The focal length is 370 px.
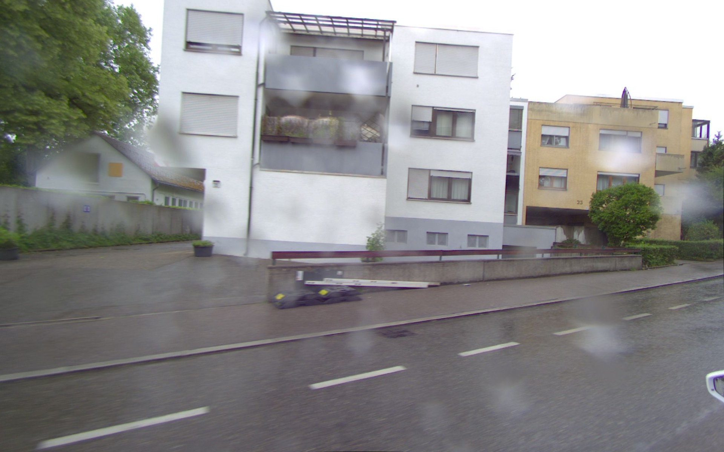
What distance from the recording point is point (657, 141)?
28.7 meters

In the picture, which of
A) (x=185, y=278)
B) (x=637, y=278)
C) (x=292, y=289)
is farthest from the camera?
(x=637, y=278)

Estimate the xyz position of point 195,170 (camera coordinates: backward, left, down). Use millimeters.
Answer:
(-14118, 6420, -2119)

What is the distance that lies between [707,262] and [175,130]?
23.5m

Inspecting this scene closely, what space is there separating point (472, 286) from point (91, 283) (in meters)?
8.20

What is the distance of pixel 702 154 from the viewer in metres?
33.0

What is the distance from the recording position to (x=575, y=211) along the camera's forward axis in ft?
96.6

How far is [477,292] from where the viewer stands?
26.6 ft

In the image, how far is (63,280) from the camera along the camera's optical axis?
7727mm

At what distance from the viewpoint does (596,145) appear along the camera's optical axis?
83.9 ft

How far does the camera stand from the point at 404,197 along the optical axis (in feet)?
55.0

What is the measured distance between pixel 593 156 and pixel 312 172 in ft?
70.3

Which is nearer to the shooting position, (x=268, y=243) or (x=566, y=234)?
(x=268, y=243)

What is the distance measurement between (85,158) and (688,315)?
34.7 metres

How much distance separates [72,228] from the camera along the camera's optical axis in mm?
15613

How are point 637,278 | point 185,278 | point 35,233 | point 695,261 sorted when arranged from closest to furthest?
point 185,278
point 637,278
point 35,233
point 695,261

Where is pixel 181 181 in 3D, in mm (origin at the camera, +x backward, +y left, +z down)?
(-29732, 14673, -3641)

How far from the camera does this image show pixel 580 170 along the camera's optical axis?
82.6 feet

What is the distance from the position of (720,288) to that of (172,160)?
16.9m

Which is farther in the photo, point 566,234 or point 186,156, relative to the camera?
point 566,234

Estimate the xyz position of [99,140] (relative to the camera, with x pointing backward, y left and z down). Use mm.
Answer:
(-25659, 18334, -5850)

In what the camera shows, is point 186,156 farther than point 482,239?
No

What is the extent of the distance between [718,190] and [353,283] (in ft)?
93.9
